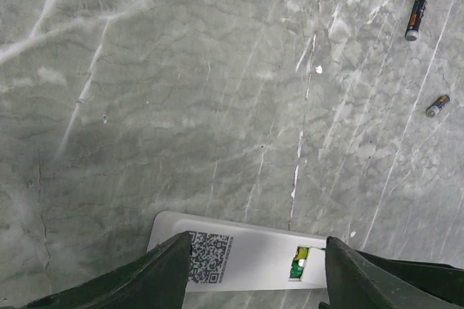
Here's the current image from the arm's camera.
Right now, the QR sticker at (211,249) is 31 millimetres from the gripper tips.
